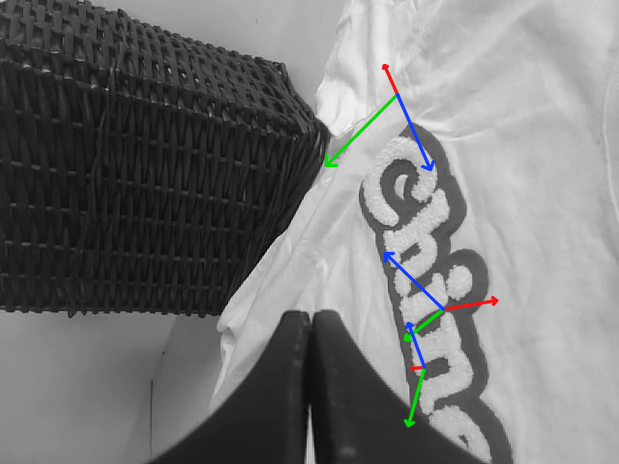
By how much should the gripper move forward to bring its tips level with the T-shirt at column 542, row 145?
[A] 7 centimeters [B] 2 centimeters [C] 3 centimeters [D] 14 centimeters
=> [D]
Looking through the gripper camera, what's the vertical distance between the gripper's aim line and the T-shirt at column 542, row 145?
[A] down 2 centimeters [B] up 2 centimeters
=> [B]
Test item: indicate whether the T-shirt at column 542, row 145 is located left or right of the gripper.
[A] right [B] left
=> [A]
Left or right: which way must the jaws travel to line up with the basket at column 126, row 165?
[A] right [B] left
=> [B]
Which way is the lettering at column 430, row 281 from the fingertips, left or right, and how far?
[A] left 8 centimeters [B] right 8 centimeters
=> [B]
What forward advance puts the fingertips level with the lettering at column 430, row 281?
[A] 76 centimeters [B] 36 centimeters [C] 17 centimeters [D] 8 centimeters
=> [C]
